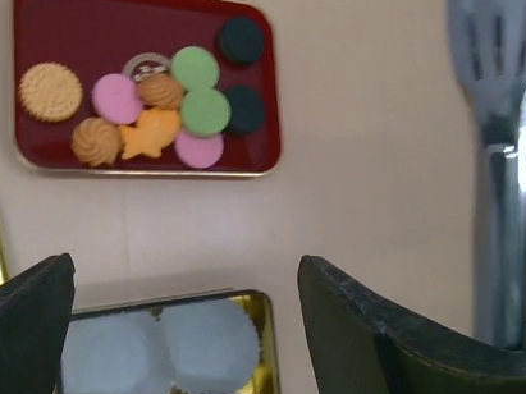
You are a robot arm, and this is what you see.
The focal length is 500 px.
| the red tray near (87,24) distance (gripper tips) | 34 centimeters |
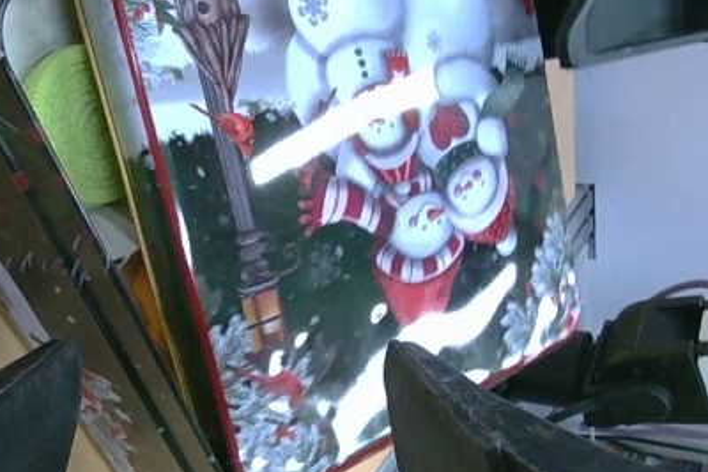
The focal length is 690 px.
| the green cookie distance (gripper tips) | 9 centimeters |
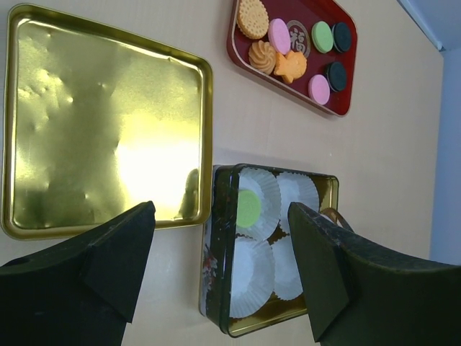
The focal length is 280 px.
| the red tray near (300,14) distance (gripper tips) | 36 centimeters |
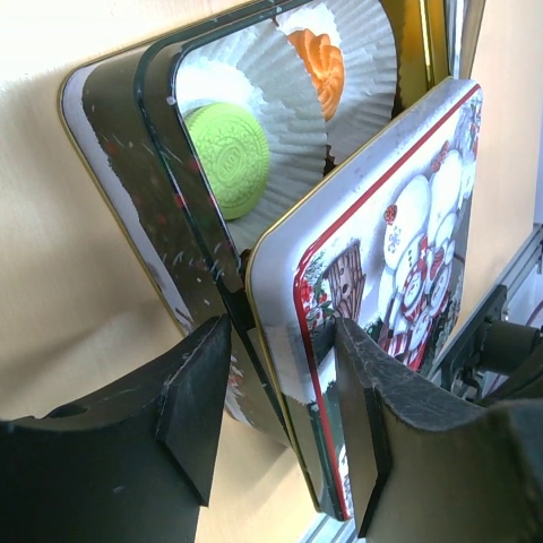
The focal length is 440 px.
| the green cookie distance (gripper tips) | 7 centimeters |
